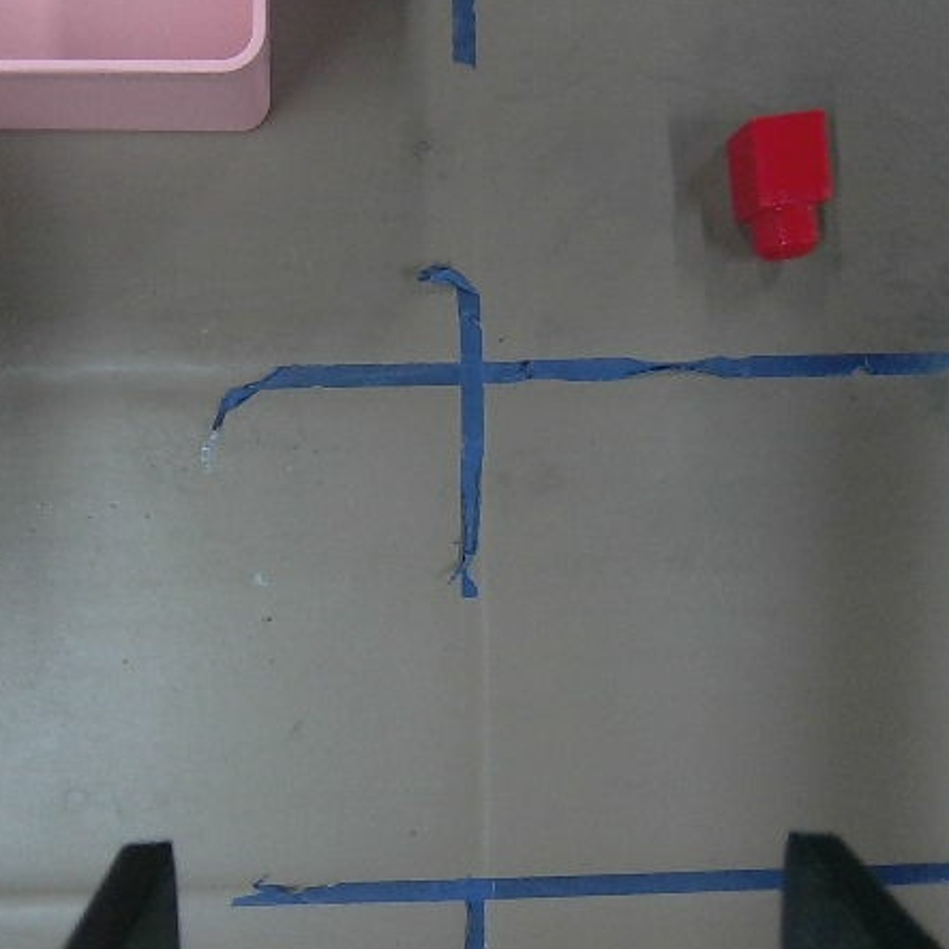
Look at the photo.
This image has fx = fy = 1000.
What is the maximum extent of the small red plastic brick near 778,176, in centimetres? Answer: 5.9 cm.
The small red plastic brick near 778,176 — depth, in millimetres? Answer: 413 mm.
